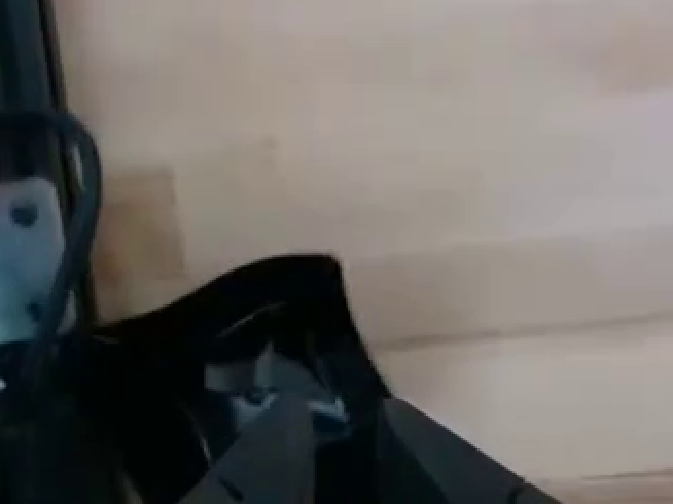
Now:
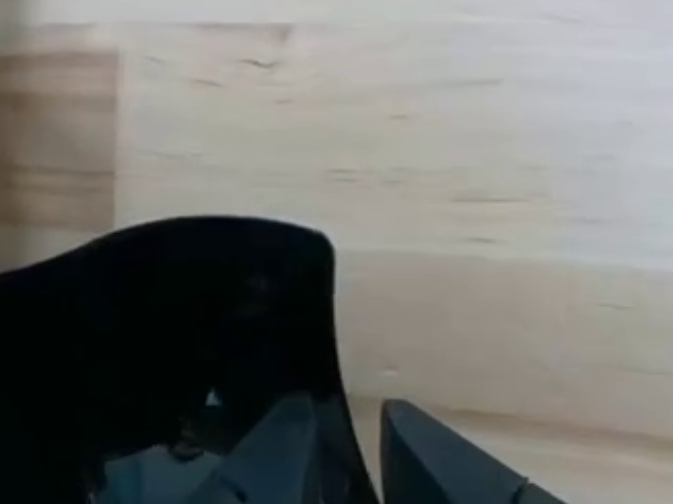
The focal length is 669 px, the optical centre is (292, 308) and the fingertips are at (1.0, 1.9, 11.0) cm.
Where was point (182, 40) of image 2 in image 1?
[212, 159]
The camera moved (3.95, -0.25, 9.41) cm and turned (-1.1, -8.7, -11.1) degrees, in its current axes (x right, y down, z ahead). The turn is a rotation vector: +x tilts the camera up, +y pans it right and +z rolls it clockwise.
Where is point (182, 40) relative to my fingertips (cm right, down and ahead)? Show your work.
Same point in image 1: (212, 159)
Lens distortion: small
Corrected for the turn = (212, 159) rotated by (1.1, 8.7, 11.1) degrees = (345, 143)
Shift in x = 345 − 182 = 163 px
Pixels from centre = 345 − 292 = 53 px
Depth = (focal length × move right − pixels from centre × move ahead) / shift = (669 × 3.95 − 53 × 9.41) / 163 = (2642.55 − 498.73) / 163 = 2143.82 / 163 = 13.2 cm
Right of the camera = (x − centre x) × depth / focal length = (182 − 292) × 13.2 / 669 = -2.2 cm
Down from the camera = (y − centre y) × depth / focal length = (40 − 308) × 13.2 / 669 = -5.3 cm
Offset = (right, down, depth) − fingertips = (-2.2, -5.3, 13.2) − (1.0, 1.9, 11.0) = (-3.2, -7.2, 2.2) cm
Between the fingers? no
